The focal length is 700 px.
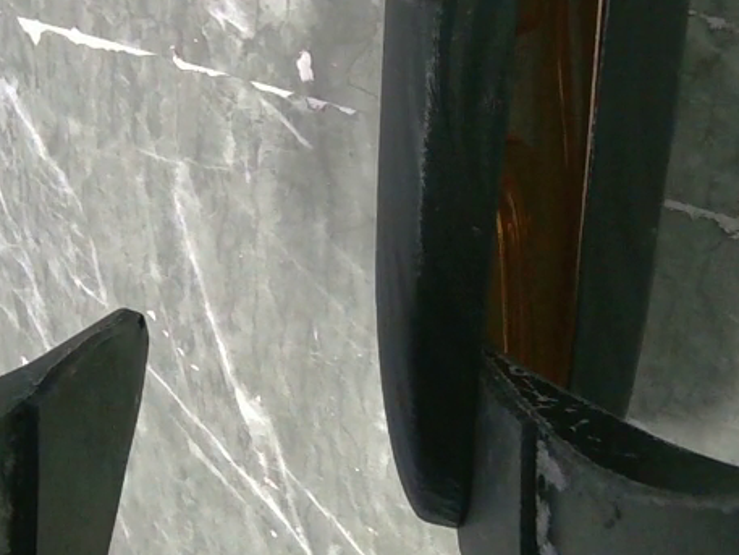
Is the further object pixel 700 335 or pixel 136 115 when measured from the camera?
pixel 136 115

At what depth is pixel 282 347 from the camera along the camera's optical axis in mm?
231

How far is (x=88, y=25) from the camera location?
0.853ft

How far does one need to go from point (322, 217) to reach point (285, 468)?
0.303 feet

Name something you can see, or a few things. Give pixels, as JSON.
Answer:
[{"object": "sunglasses", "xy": [550, 93]}]

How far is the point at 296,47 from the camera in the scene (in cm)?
19.8

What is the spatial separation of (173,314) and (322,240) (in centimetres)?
8.7

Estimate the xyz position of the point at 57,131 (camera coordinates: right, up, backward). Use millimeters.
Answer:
(-137, 64, -293)

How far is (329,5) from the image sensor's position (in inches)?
7.37

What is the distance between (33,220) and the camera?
32.3cm

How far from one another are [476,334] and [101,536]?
2.84 inches

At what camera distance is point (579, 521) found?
0.227ft

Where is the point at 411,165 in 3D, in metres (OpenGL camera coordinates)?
(0.006, 0.017, -0.104)

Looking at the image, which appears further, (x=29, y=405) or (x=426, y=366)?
(x=426, y=366)

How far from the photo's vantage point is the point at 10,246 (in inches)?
13.63

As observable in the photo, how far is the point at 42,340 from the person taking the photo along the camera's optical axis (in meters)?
0.34

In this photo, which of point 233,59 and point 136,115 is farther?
point 136,115

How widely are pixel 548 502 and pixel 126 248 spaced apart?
23.3 centimetres
